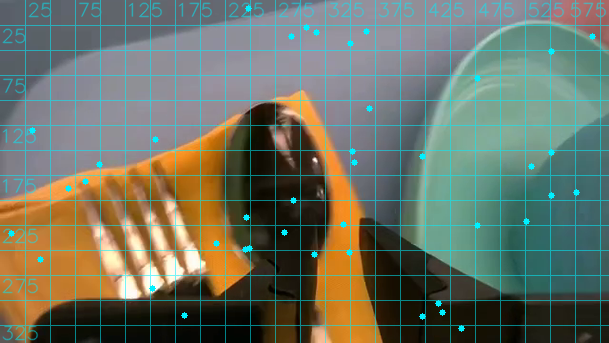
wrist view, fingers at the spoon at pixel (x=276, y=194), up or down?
Up.
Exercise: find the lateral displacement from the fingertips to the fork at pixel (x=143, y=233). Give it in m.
Left: 0.063 meters.
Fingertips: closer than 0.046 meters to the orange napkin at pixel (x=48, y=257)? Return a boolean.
False
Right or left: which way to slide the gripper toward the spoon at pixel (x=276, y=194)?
Left.
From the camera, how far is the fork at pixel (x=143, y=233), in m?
Approx. 0.099 meters.
